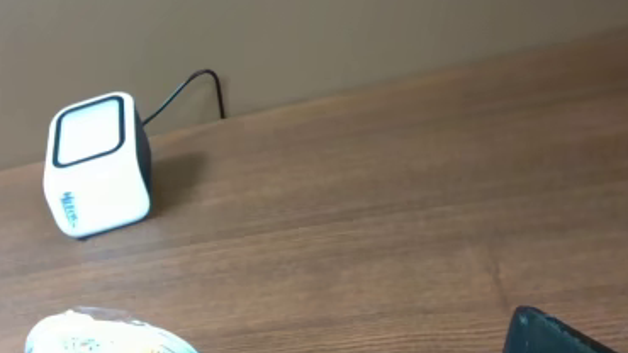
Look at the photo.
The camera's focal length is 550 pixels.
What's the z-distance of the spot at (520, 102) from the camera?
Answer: about 0.518 meters
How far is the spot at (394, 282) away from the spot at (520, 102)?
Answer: about 0.245 meters
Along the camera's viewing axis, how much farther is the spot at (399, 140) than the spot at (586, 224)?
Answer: about 0.139 meters
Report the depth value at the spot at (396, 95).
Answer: about 0.585 meters
